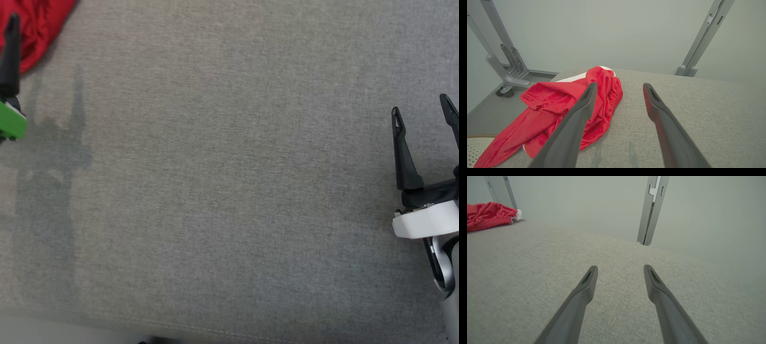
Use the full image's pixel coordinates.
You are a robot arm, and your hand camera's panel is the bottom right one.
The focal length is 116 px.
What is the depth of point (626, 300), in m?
0.146
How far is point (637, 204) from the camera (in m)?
0.534
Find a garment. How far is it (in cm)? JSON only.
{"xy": [489, 214], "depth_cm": 30.9}
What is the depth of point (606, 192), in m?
0.564
